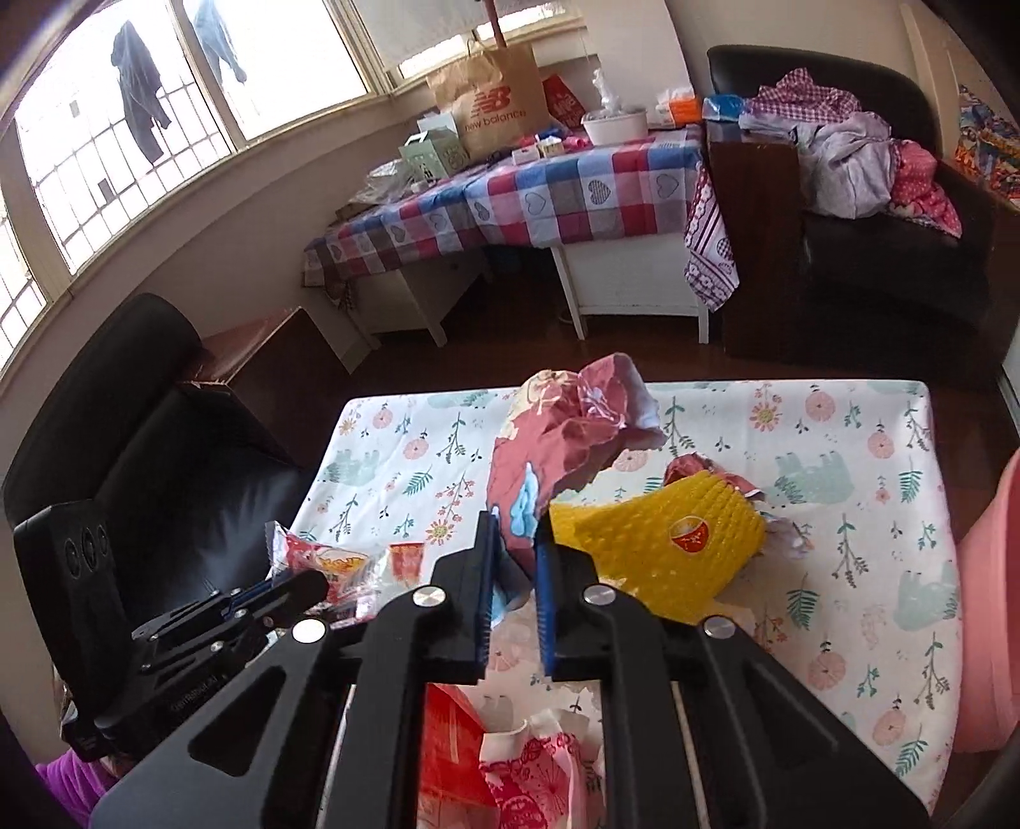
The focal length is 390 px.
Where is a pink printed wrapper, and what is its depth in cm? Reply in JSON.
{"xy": [568, 424], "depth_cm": 11.4}
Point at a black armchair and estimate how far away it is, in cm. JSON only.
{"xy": [185, 476], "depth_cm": 66.8}
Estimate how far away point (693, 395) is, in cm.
24.9
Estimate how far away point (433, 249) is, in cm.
102.4
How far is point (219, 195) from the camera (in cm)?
83.7
